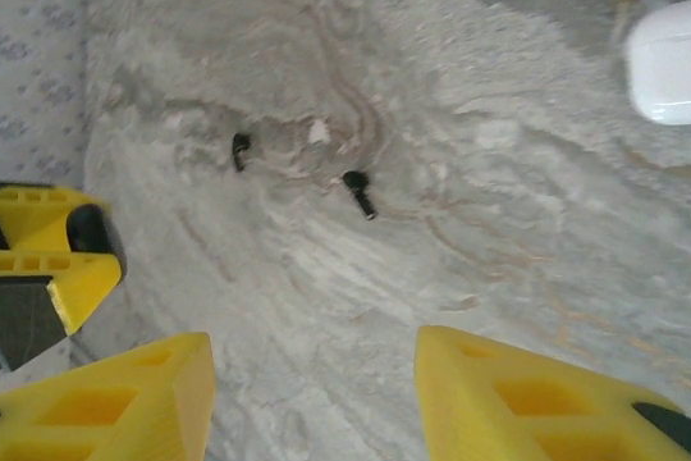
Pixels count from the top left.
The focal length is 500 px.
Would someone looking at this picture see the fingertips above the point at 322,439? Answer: yes
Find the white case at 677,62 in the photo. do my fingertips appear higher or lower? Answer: lower
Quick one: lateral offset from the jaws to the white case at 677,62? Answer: 5.1 inches right
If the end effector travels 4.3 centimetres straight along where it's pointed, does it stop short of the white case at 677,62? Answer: yes
